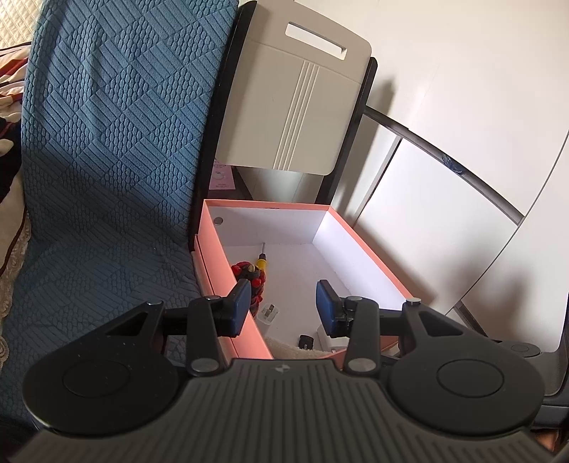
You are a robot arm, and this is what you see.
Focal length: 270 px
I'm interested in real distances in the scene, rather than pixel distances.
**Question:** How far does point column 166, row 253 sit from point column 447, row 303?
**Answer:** The direct distance between point column 447, row 303 and point column 166, row 253 works out to 61.2 cm.

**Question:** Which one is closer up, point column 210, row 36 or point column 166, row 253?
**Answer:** From the camera's viewpoint, the closer of point column 210, row 36 and point column 166, row 253 is point column 210, row 36.

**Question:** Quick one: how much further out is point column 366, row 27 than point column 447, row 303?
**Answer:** The depth offset of point column 366, row 27 relative to point column 447, row 303 is 17.1 cm.

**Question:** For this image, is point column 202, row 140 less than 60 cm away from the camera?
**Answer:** yes

